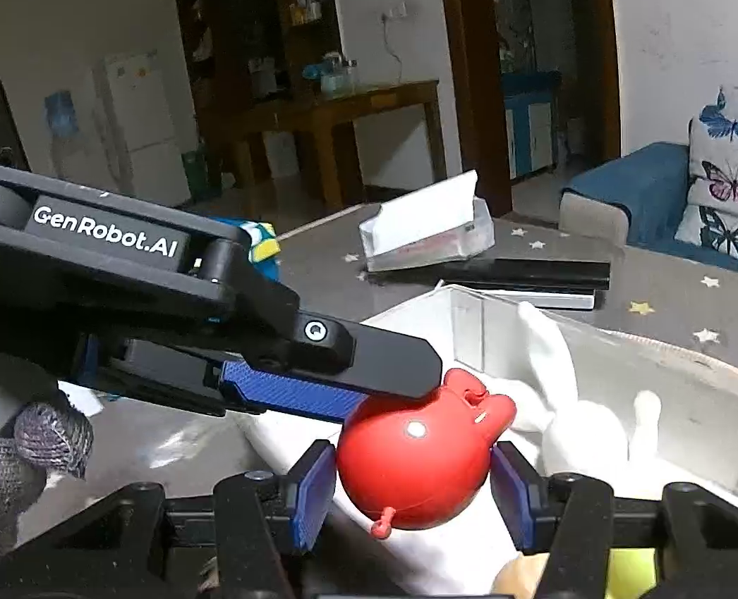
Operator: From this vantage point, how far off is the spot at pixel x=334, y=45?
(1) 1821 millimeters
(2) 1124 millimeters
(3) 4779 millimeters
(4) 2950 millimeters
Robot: 4
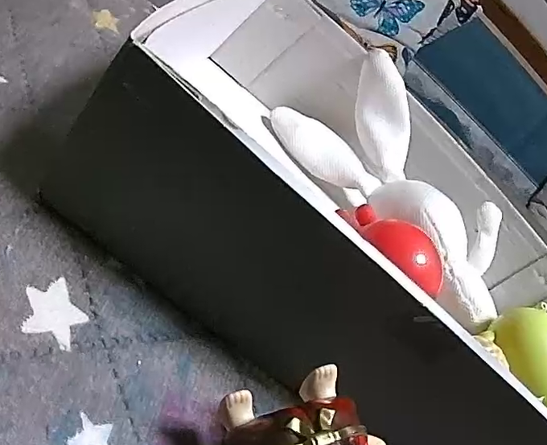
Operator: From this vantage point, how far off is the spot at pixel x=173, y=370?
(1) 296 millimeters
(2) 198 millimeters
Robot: 2
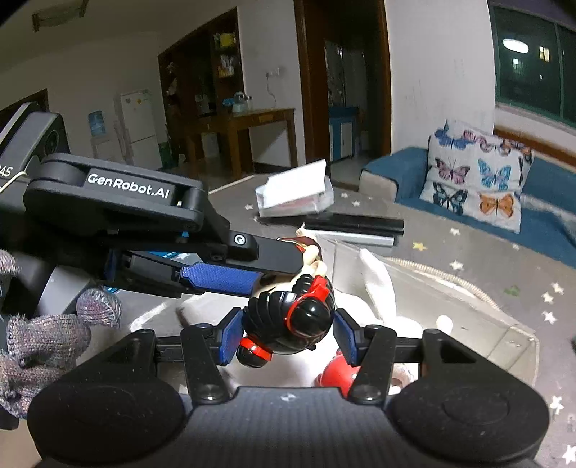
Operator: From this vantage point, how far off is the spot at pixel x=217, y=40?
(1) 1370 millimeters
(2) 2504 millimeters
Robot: 2
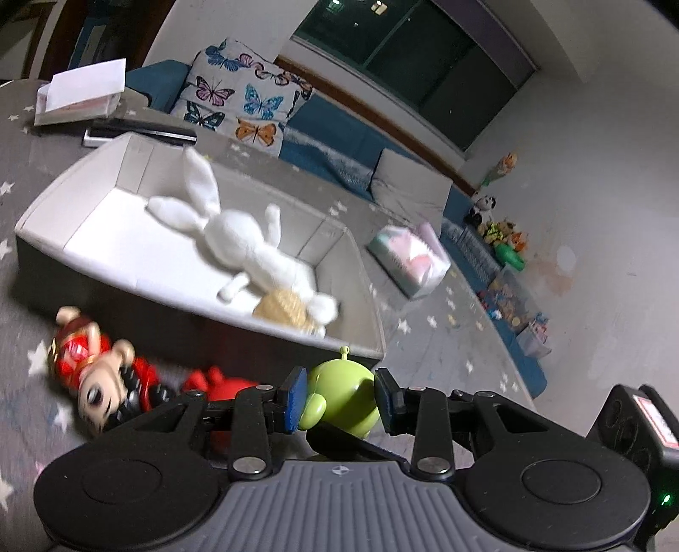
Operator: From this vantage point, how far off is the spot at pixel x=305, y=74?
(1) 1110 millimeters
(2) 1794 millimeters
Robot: 2
